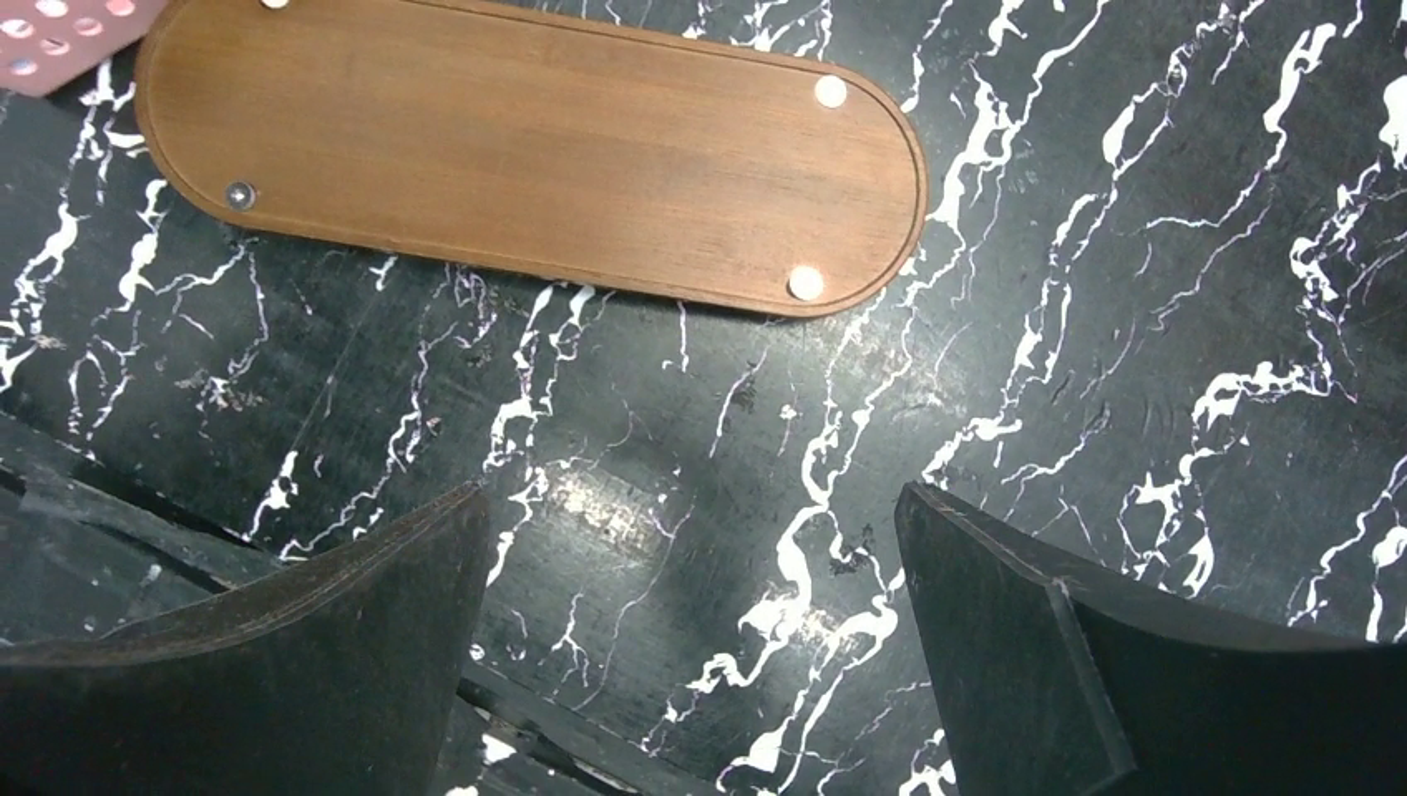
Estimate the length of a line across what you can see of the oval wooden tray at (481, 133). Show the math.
Actual size ≈ 30.8 cm
Edge pixels: (138, 76), (923, 209)
Apparent size = sqrt((923 - 138)^2 + (209 - 76)^2) = 796 px
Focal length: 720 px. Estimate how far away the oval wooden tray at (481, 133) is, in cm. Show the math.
Depth = focal length * actual size / apparent size = 720 * 30.8 / 796 = 27.9 cm
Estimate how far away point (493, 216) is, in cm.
28.0
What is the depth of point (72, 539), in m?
0.311
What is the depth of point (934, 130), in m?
0.310
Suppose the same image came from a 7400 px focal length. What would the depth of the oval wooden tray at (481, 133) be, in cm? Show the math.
Depth = focal length * actual size / apparent size = 7400 * 30.8 / 796 = 286.3 cm
